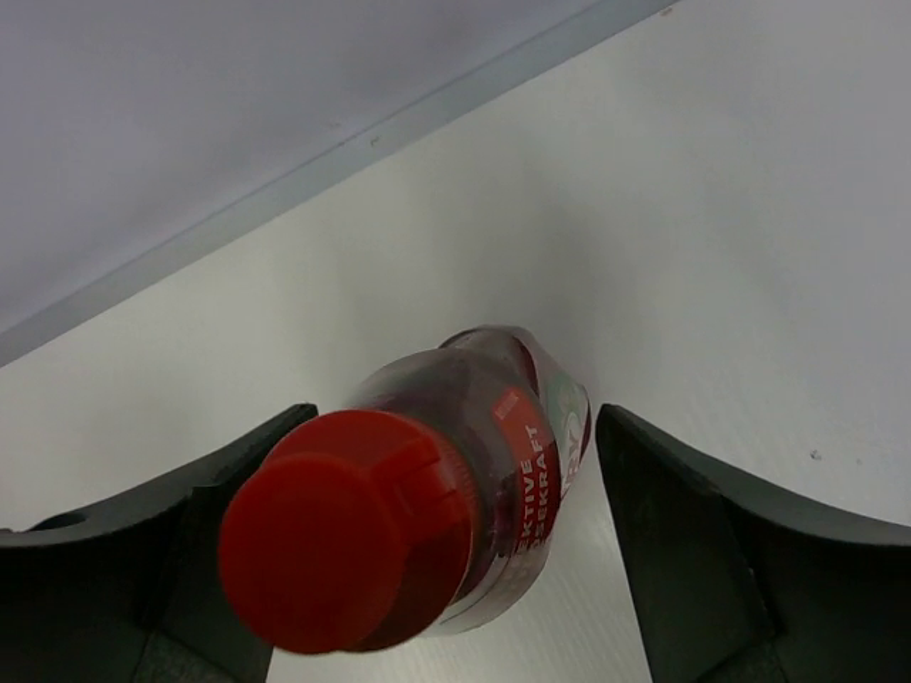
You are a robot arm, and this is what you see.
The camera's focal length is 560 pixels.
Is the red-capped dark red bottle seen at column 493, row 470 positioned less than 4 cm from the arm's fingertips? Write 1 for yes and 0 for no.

0

